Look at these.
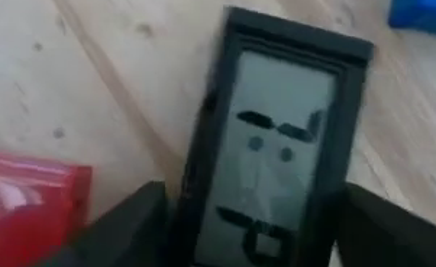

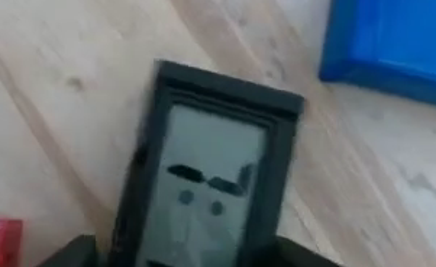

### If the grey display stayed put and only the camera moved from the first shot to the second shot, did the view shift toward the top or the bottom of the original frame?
The top.

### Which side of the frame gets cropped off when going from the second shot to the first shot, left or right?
Right.

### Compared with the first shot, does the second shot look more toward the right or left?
Right.

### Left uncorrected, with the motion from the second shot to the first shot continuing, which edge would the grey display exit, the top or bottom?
Top.

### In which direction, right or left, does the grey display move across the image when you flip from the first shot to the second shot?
Left.

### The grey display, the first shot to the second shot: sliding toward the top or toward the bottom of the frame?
Toward the bottom.

